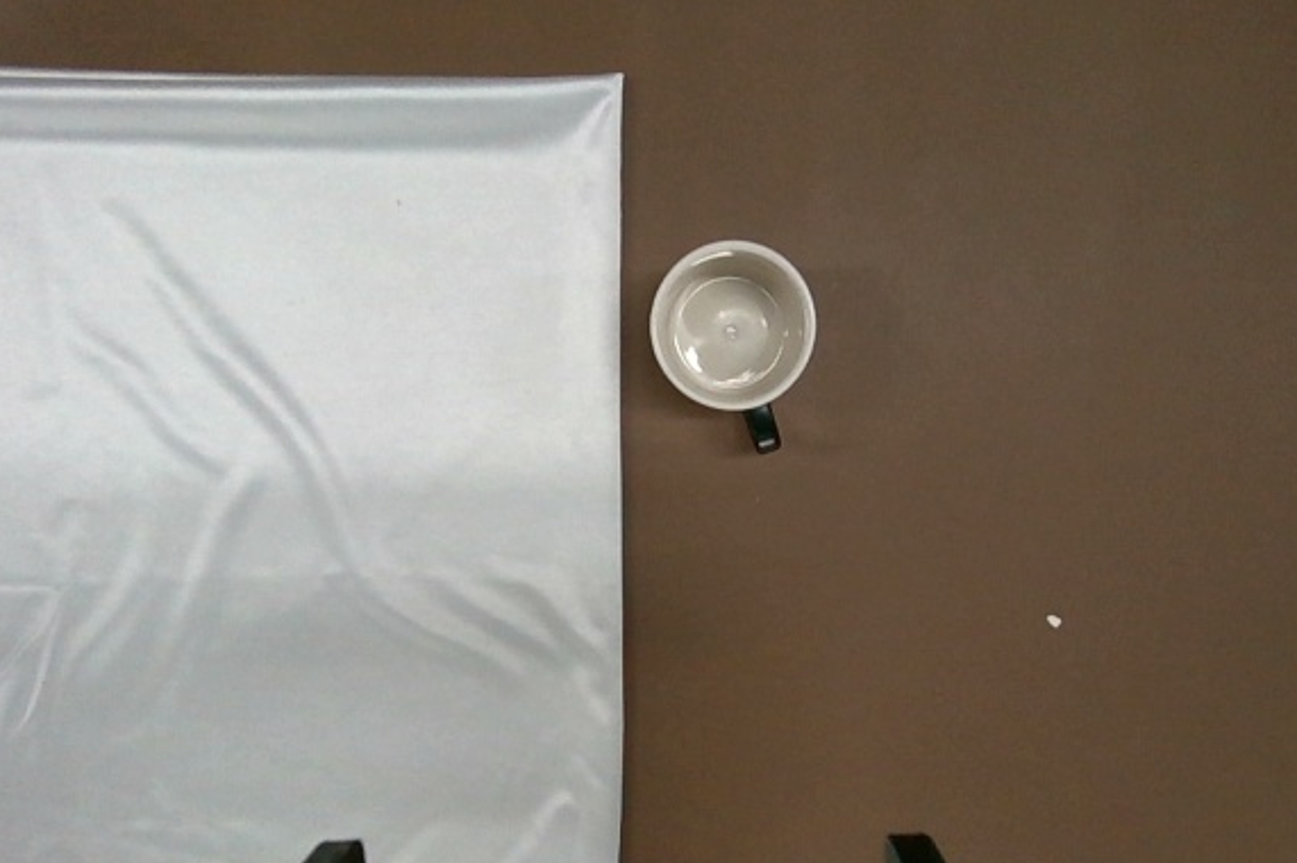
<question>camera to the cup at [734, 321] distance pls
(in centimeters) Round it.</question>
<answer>Around 58 centimeters</answer>
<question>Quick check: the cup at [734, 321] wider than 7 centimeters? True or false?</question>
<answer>True</answer>
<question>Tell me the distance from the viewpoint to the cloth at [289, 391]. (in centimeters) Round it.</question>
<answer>Around 60 centimeters</answer>
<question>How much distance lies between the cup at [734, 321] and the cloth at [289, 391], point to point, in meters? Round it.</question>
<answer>Around 0.31 meters</answer>
